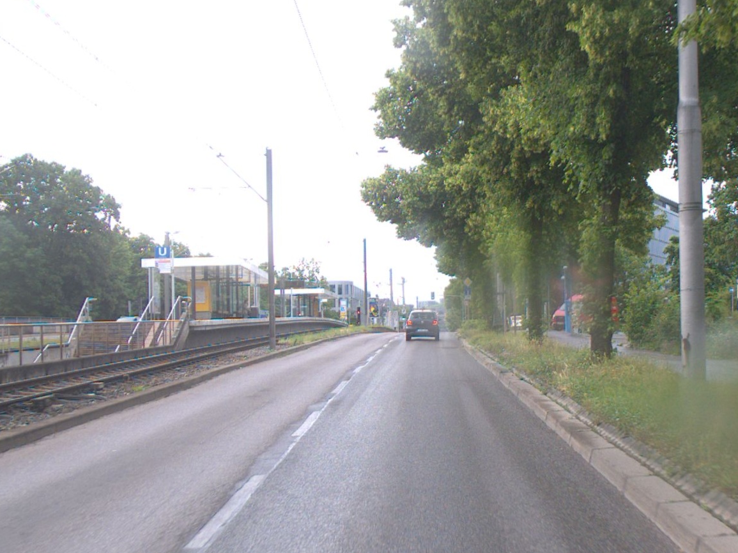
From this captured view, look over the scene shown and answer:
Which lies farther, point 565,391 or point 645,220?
point 645,220

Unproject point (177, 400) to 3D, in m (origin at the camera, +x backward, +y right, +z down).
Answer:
(-18.29, -3.34, 2.08)

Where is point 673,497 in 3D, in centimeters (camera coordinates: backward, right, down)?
(-759, 229, 158)

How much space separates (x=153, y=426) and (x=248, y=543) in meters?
7.67

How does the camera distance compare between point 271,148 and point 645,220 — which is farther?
point 271,148

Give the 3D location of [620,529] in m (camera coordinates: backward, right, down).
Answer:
(-7.30, 1.81, 1.74)

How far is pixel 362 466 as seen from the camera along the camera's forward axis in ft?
34.1

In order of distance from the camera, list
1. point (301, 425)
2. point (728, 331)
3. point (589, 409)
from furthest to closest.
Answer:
point (728, 331)
point (301, 425)
point (589, 409)

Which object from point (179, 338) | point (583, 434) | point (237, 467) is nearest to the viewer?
point (237, 467)

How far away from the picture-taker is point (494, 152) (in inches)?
1122

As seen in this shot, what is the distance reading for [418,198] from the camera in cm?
4970

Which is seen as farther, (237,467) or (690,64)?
(690,64)

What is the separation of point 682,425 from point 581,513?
2695mm

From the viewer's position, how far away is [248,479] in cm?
955

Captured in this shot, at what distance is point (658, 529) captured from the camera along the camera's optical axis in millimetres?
7269

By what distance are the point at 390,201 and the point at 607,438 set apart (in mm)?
40269

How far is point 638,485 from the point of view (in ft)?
27.2

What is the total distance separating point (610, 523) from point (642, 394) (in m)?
6.46

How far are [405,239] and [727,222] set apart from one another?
843 inches

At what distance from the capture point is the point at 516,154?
91.0 feet

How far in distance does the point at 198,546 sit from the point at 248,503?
151 centimetres

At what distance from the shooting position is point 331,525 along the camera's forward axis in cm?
761

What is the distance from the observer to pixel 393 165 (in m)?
51.0
